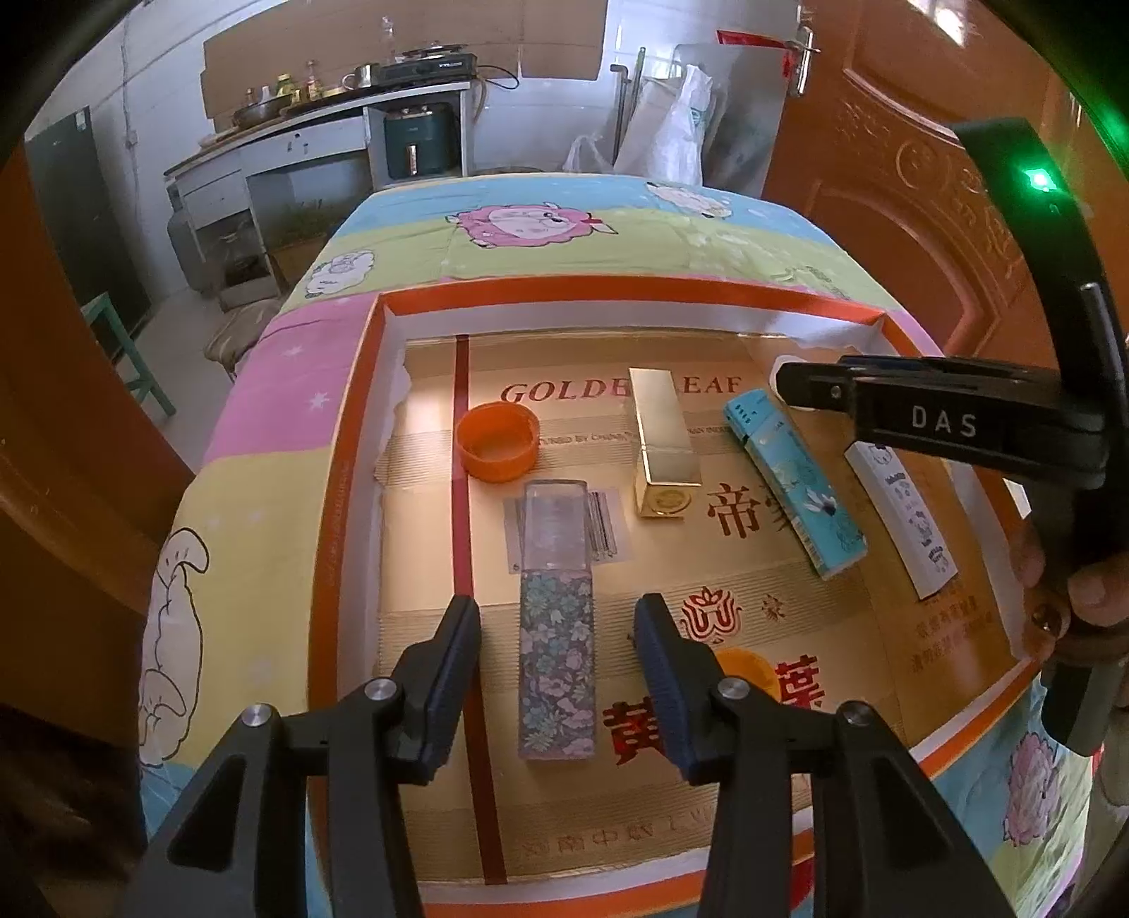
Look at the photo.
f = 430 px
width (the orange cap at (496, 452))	3.0 cm
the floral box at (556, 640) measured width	1.9 cm
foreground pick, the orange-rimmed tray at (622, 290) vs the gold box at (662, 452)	the gold box
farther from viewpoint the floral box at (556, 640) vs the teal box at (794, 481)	the teal box
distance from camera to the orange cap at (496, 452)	15.9 cm
